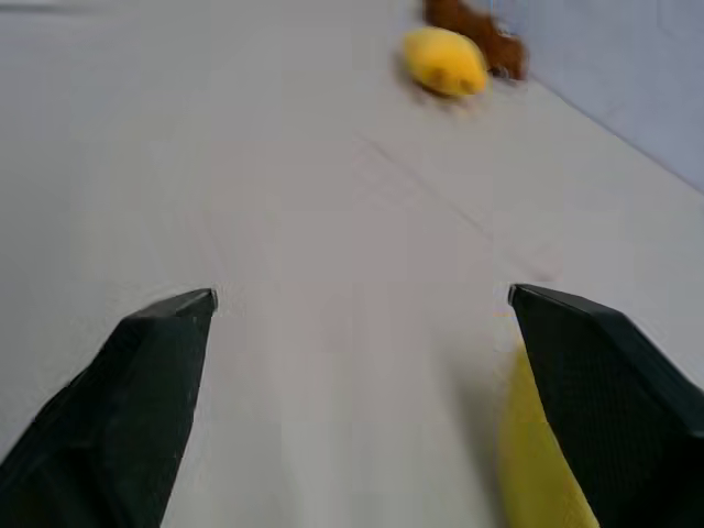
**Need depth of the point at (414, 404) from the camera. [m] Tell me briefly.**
0.214 m, roughly.

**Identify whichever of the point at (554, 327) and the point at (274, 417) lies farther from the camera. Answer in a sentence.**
The point at (274, 417) is the more distant one.

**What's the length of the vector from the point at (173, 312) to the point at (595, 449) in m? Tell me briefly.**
Straight line: 0.077 m.

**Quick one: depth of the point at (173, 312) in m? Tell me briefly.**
Depth: 0.080 m.

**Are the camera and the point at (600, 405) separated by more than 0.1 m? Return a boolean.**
false

